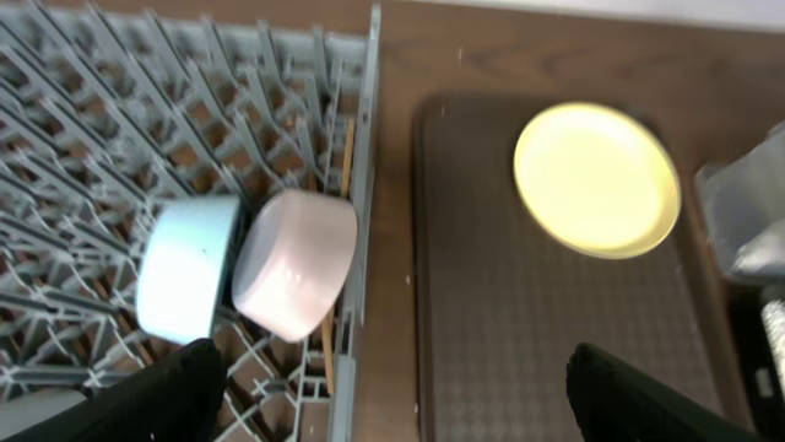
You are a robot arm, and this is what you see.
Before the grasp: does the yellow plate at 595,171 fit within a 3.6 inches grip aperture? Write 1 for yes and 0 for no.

0

